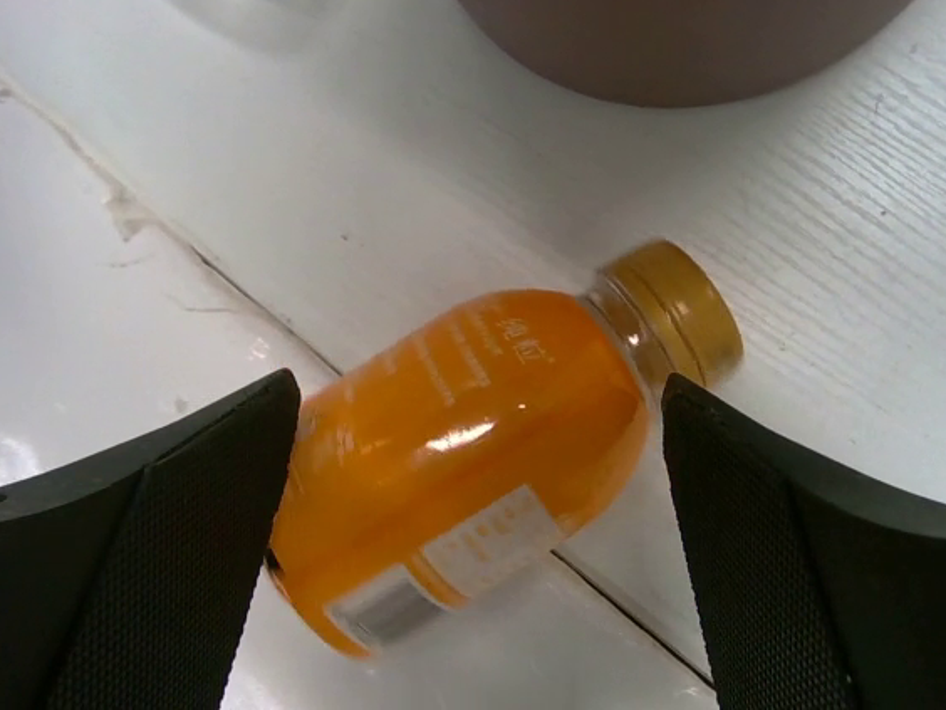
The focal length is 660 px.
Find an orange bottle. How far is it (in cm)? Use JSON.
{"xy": [473, 442], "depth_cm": 12.7}
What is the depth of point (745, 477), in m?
0.096
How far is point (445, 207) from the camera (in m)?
0.205
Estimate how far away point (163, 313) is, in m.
0.226
